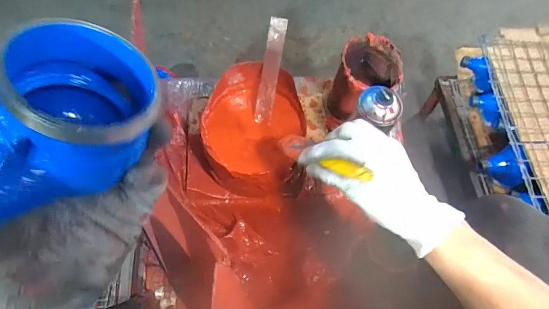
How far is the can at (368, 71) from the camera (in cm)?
63.5
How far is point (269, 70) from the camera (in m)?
0.543
